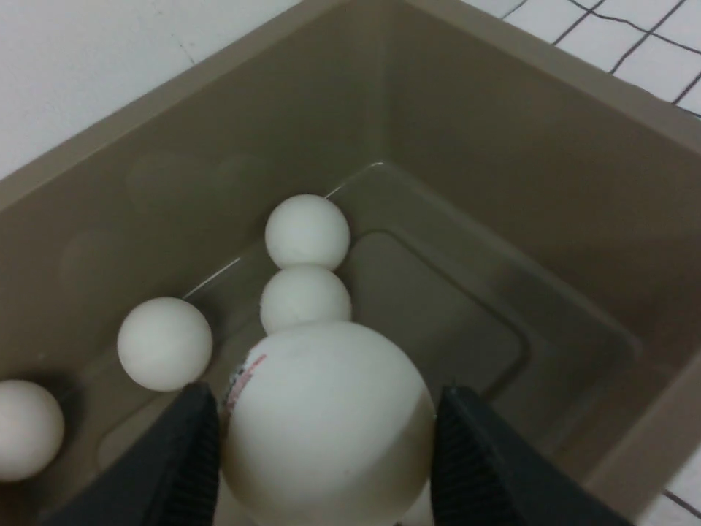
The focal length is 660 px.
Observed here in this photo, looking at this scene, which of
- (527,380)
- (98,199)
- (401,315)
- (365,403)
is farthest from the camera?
(401,315)

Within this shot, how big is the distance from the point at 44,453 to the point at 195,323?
7.8 cm

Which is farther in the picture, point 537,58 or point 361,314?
point 361,314

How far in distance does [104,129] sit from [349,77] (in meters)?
0.12

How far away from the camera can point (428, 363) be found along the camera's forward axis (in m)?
0.29

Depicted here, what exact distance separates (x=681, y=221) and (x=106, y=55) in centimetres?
22.7

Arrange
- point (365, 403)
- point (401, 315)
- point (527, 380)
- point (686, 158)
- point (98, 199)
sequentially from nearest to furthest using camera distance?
point (365, 403)
point (686, 158)
point (98, 199)
point (527, 380)
point (401, 315)

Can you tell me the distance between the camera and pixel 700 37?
0.41m

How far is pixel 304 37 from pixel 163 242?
0.11 m

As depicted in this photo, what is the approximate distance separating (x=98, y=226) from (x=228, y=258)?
7.5cm

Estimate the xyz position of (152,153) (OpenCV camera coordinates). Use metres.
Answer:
(-0.081, -0.045, 0.267)

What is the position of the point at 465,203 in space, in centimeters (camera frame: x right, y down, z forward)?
(5.8, -3.0, 33.5)

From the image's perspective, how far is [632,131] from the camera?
25.0 centimetres

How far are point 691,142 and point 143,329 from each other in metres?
0.22

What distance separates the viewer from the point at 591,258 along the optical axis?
0.964ft

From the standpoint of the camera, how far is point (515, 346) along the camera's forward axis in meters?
0.29

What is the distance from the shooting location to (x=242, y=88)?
283mm

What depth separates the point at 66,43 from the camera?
241 millimetres

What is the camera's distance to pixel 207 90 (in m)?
0.27

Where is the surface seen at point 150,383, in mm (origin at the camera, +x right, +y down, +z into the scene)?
(-84, 50, 270)

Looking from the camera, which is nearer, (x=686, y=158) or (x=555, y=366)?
(x=686, y=158)

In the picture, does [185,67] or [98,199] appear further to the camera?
[185,67]

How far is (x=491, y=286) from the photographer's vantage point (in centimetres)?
31.2
